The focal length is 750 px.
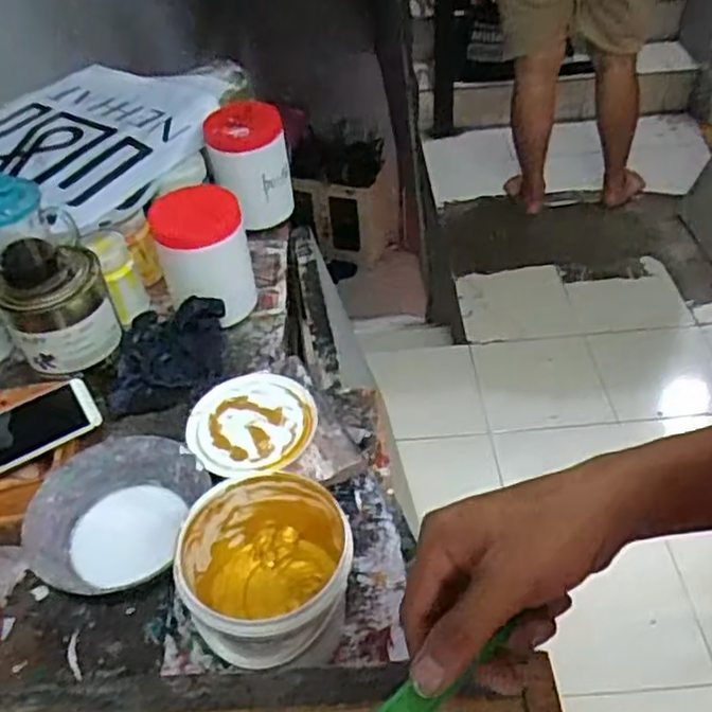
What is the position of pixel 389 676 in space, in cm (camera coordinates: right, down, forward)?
(2.0, 19.2, 44.9)

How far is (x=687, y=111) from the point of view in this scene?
8.237 feet

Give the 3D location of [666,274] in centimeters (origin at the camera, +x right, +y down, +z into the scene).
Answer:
(85.2, -22.2, 204.9)

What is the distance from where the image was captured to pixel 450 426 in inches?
69.74

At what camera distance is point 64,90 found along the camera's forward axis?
1069 mm

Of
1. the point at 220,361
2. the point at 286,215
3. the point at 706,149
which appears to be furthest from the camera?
the point at 706,149

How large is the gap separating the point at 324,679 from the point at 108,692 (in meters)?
0.13

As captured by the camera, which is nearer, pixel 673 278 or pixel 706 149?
pixel 673 278

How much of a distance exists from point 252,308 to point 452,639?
626mm

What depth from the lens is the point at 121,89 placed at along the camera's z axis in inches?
40.44

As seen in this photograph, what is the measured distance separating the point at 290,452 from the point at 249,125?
18.44 inches

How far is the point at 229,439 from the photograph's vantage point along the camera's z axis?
739 millimetres

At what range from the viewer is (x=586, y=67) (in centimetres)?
243.3

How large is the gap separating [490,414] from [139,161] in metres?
1.11

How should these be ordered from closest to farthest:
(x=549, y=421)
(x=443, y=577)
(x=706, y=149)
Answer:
(x=443, y=577), (x=549, y=421), (x=706, y=149)

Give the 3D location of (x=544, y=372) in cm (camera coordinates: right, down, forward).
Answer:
(47.4, 4.1, 188.7)

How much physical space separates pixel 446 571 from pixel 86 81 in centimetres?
93.9

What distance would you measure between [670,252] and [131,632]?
185.8 cm

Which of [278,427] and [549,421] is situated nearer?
[278,427]

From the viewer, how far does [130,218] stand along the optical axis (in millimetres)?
908

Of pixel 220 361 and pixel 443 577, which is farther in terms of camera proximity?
pixel 220 361

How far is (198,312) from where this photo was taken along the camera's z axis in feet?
2.73

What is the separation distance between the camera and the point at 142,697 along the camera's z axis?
0.44m
